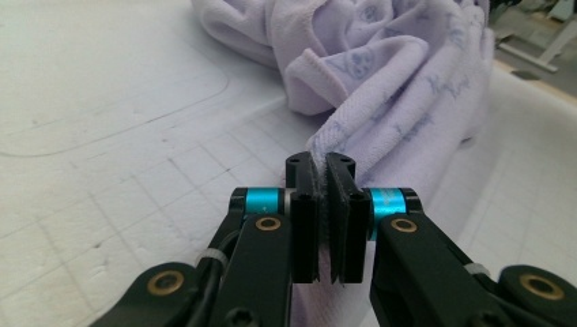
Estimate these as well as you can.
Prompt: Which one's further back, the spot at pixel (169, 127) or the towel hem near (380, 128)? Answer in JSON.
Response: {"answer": "spot at pixel (169, 127)"}

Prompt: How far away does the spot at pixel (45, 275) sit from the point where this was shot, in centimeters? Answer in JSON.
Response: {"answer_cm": 10.6}

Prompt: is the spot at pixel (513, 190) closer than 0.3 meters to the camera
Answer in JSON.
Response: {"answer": true}

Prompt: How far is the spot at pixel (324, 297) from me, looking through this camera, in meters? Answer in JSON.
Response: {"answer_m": 0.093}

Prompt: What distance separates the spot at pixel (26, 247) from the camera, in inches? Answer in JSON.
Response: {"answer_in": 4.4}

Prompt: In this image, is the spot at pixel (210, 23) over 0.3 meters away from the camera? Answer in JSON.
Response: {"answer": false}

